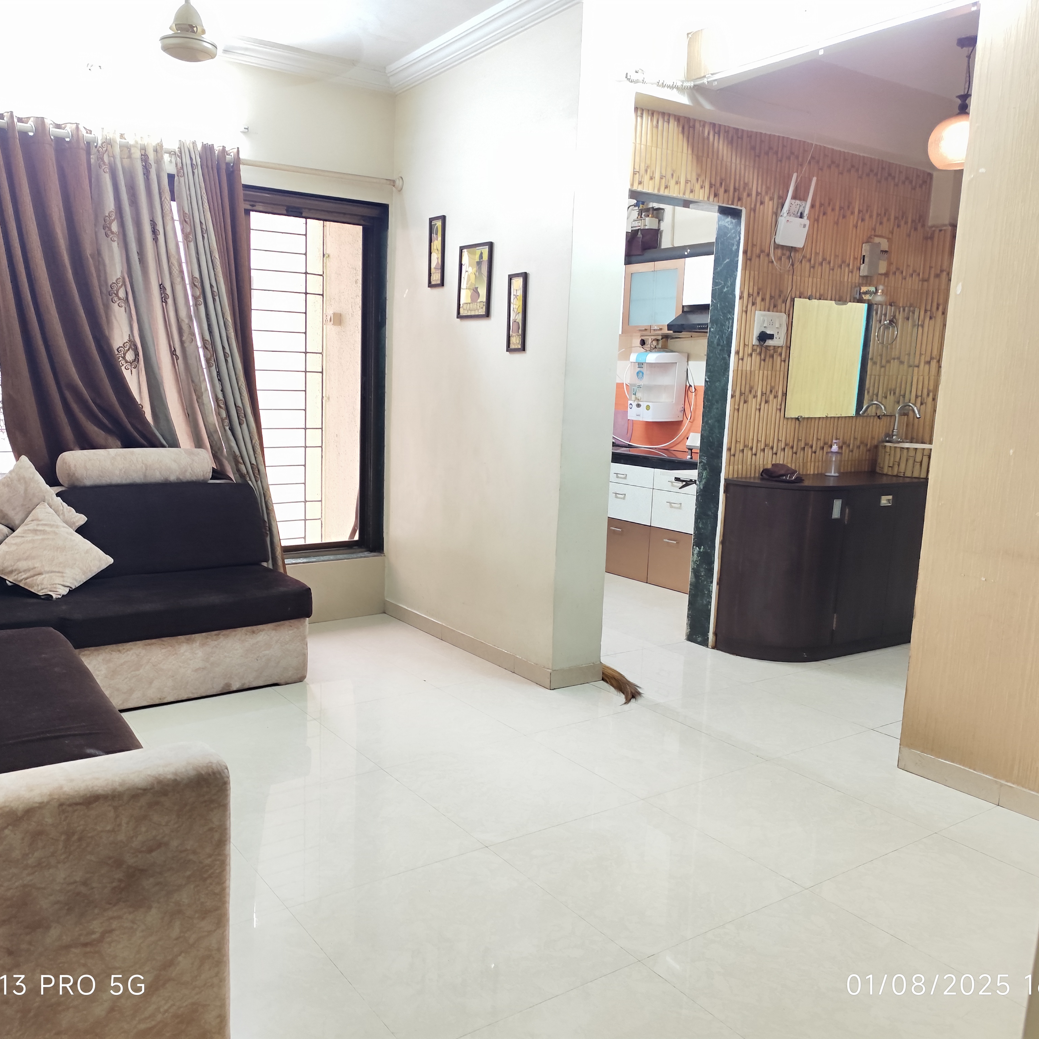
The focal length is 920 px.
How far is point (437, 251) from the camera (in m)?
4.45
